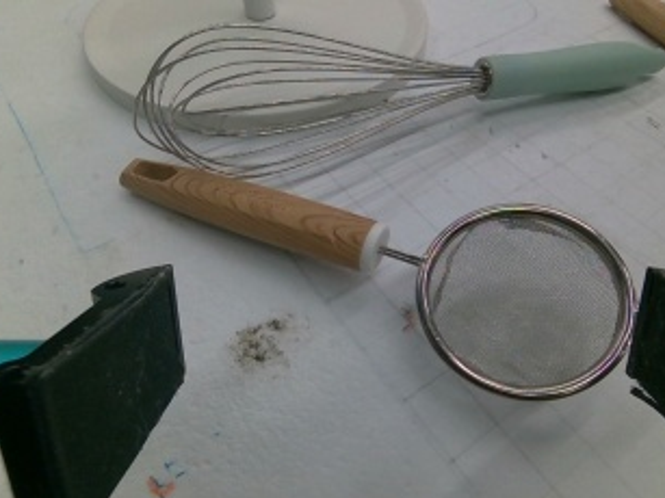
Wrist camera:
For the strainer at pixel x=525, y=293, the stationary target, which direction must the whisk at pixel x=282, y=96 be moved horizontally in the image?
right
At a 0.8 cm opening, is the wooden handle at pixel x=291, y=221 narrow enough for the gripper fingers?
no
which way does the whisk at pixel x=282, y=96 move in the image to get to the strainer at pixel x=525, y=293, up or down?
down
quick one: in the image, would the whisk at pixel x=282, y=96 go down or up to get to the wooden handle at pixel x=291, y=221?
down
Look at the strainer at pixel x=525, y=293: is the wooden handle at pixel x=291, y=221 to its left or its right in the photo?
left
